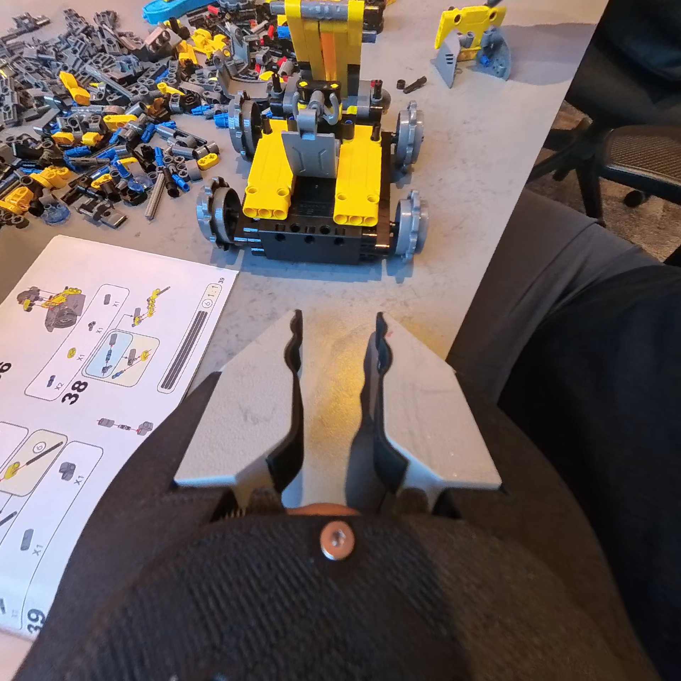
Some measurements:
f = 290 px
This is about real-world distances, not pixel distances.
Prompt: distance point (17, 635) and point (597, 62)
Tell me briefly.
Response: The distance of point (17, 635) from point (597, 62) is about 119.6 centimeters.

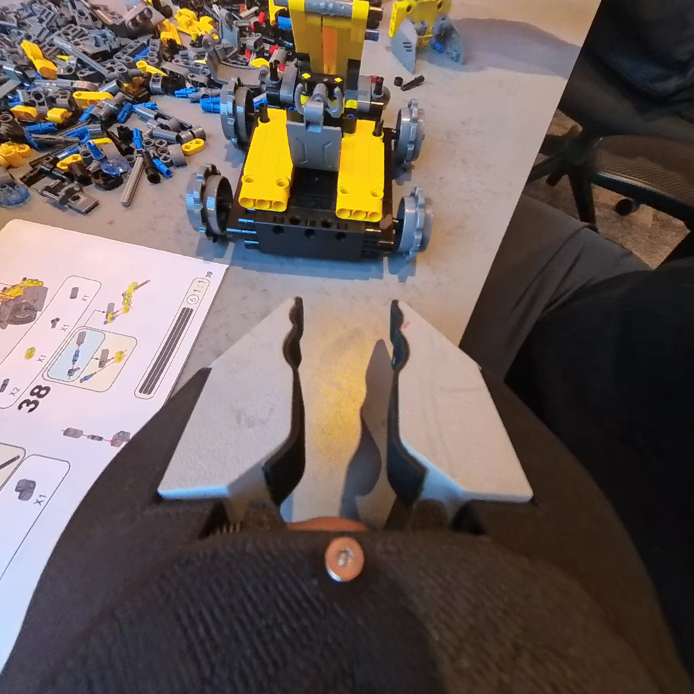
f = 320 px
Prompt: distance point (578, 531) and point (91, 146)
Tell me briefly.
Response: The distance of point (578, 531) from point (91, 146) is about 28.3 centimeters.

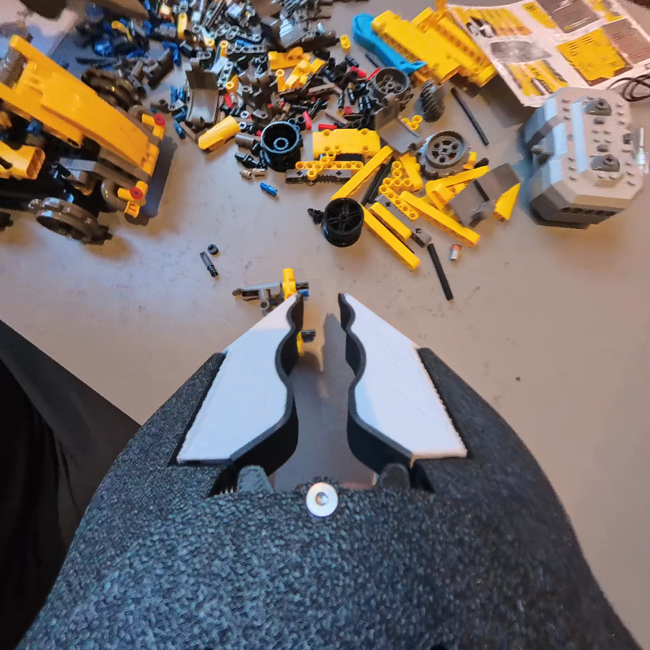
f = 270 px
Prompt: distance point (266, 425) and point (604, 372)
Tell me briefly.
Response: The distance of point (266, 425) from point (604, 372) is about 25.1 centimeters.

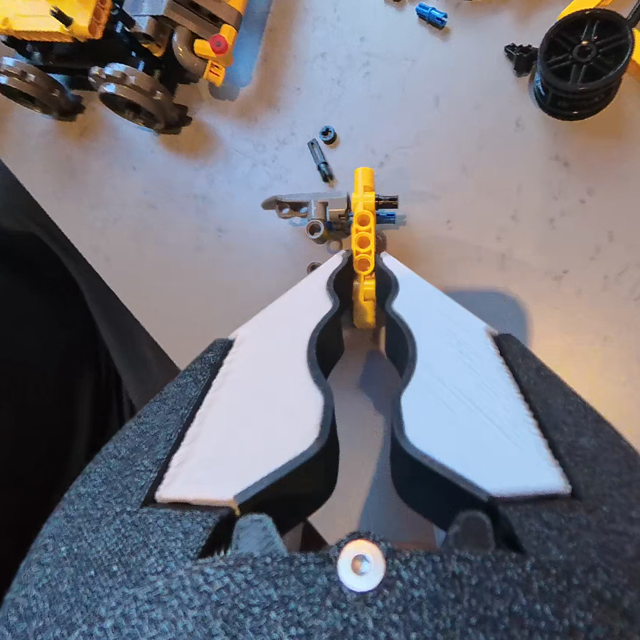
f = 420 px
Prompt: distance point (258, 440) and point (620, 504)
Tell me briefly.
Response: The distance of point (258, 440) from point (620, 504) is about 5.8 centimeters.

